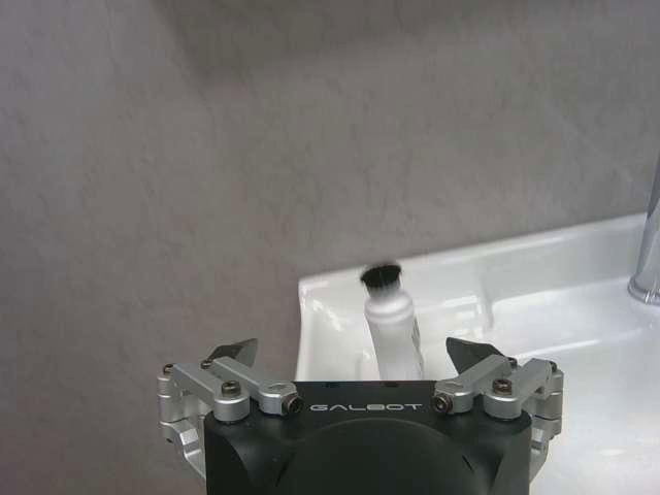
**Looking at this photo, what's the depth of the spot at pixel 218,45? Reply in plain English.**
In camera coordinates, the spot at pixel 218,45 has a depth of 406 millimetres.

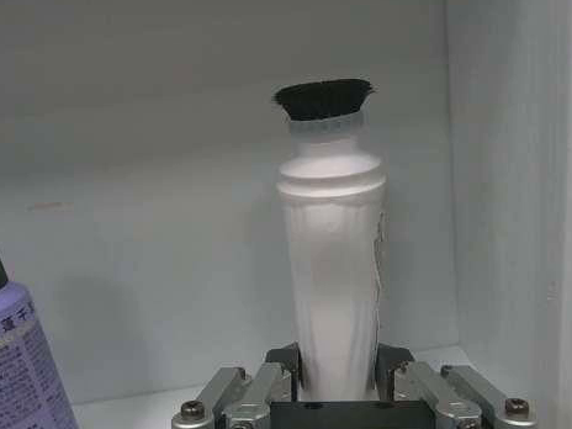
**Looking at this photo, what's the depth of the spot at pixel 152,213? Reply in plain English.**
In camera coordinates, the spot at pixel 152,213 has a depth of 235 millimetres.

